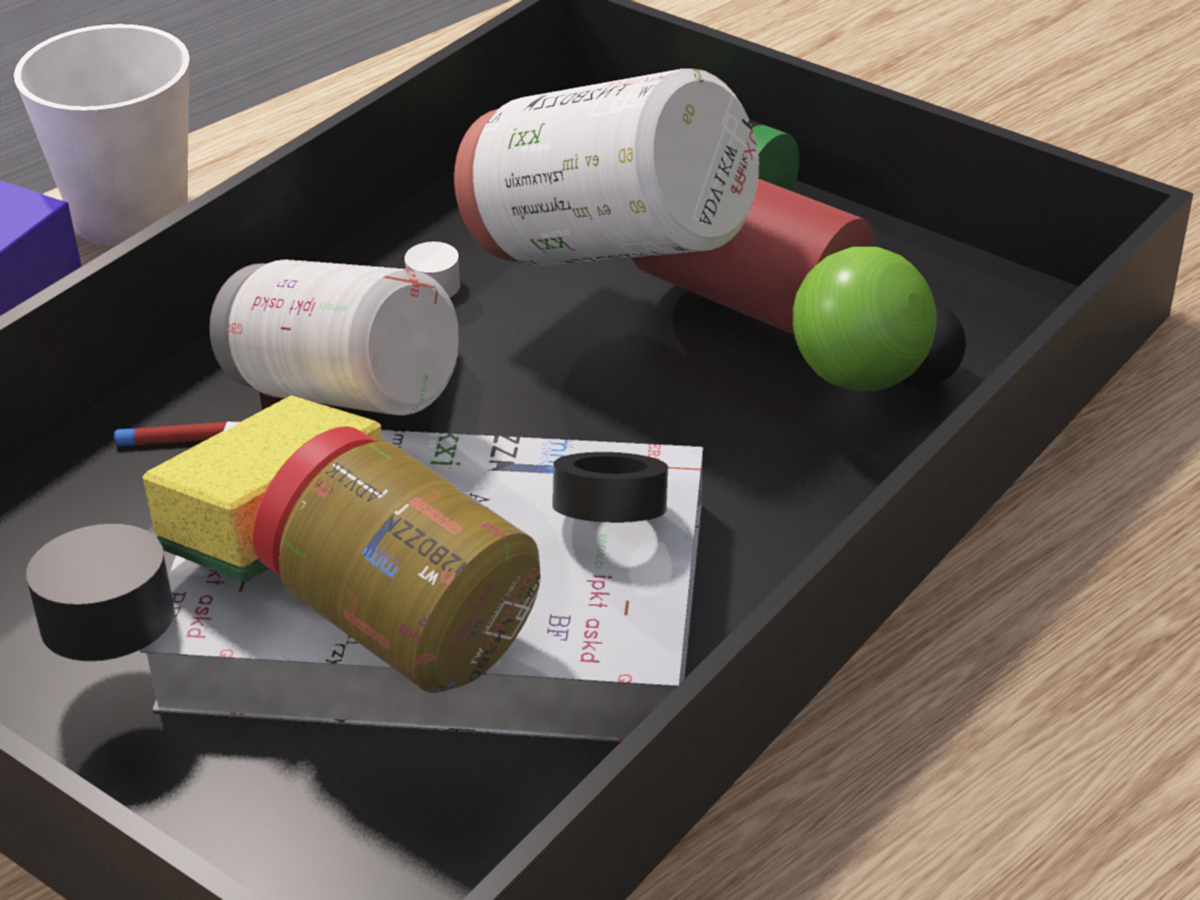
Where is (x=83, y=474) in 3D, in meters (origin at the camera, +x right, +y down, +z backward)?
(-0.246, 0.012, -0.993)

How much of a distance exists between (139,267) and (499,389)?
0.186m

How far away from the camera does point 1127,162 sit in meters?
1.199

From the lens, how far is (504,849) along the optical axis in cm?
81.4

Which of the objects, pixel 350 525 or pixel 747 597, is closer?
pixel 350 525

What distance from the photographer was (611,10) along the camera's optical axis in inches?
47.42

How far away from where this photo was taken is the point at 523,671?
839mm

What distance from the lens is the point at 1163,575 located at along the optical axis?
36.71 inches

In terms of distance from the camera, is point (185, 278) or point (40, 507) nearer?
point (40, 507)

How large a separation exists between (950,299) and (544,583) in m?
0.327

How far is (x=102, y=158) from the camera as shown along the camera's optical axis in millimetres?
1102

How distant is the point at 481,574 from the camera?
78.6cm

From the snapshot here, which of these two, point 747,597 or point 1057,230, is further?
point 1057,230

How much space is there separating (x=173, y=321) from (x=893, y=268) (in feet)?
1.194

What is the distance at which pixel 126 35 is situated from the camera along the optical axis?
1148mm

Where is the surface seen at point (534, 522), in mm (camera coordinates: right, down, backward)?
(-29, 32, -908)

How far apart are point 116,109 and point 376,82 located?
23.7 cm
